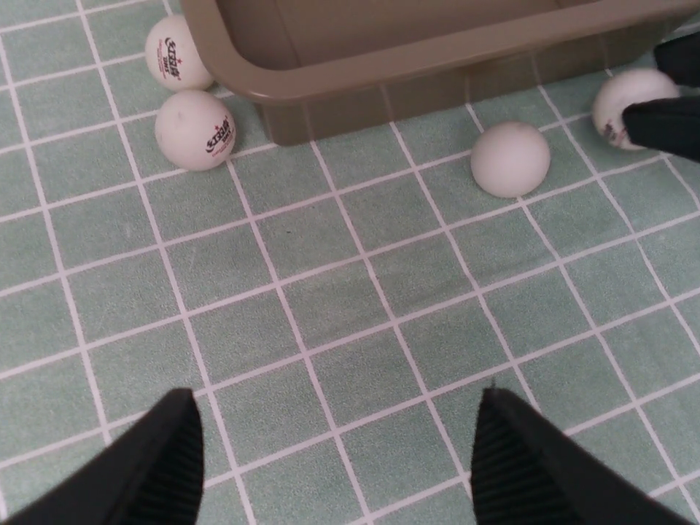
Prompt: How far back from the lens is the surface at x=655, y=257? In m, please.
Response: 0.364

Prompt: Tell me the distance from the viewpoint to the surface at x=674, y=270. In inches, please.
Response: 14.3

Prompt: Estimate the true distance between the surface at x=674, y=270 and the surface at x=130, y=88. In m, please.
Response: 0.312

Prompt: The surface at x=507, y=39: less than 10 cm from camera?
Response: no

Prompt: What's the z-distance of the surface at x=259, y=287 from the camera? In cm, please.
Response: 32.5

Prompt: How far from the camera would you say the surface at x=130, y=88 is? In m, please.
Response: 0.362

